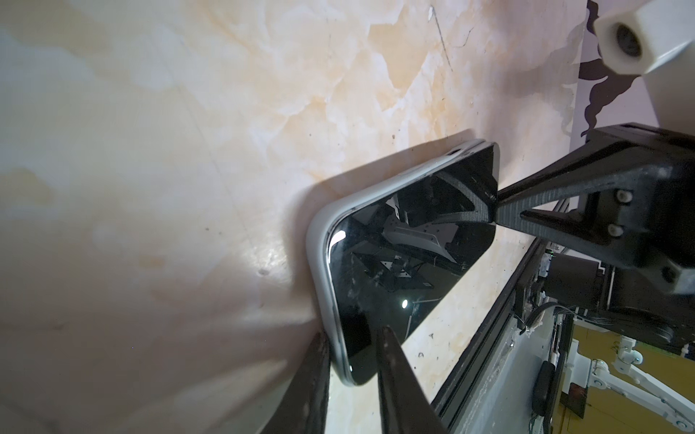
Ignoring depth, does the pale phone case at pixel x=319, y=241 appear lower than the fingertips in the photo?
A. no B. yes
A. no
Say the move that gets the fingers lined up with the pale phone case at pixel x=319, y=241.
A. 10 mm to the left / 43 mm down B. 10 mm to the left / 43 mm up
B. 10 mm to the left / 43 mm up
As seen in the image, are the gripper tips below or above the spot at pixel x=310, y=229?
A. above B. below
B. below
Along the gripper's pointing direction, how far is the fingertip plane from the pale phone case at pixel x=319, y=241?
5 mm
